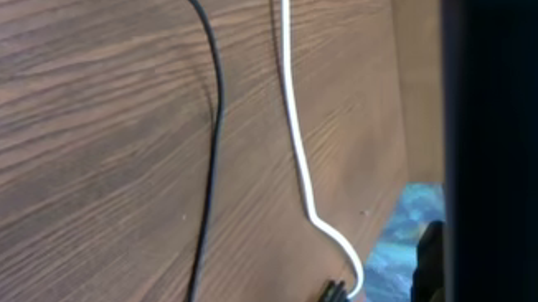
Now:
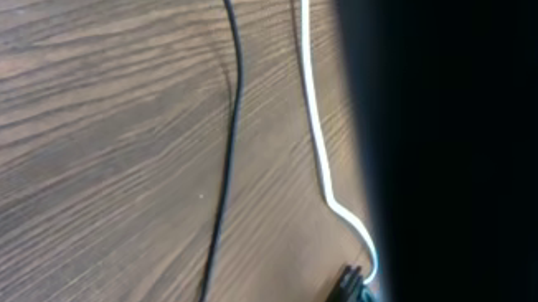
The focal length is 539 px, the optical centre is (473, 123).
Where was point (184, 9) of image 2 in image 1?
[165, 33]
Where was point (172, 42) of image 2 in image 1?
[154, 66]
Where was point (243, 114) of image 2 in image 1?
[225, 135]
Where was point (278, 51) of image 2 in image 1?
[259, 72]
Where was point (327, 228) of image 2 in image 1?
[310, 244]
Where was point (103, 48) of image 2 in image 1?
[85, 75]
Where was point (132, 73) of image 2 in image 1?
[115, 98]
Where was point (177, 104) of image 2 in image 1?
[159, 127]
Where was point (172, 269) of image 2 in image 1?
[155, 290]
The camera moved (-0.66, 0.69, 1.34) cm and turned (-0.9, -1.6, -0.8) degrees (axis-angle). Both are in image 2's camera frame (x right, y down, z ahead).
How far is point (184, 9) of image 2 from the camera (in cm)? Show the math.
Same point in image 1: (165, 33)
Lens distortion: small
With the camera's turn undone = (165, 33) rotated by (0.9, 1.6, 0.8) degrees = (185, 22)
Parallax in y = 22 - 9 = 13 px
Pixels from centre = 22 - 123 = -101 px
Depth = (focal length * move down - pixels from centre * move ahead) / parallax = (539 * 0.69 - (-101) * 1.34) / 13 = (371.91 - (-135.34)) / 13 = 507.25 / 13 = 39.0 cm
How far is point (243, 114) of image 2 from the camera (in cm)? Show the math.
Same point in image 1: (225, 135)
Lens distortion: small
With the camera's turn undone = (225, 135) rotated by (0.9, 1.6, 0.8) degrees = (243, 123)
Parallax in y = 123 - 114 = 9 px, too small to triangulate
Depth by eye ~ 45.9 cm
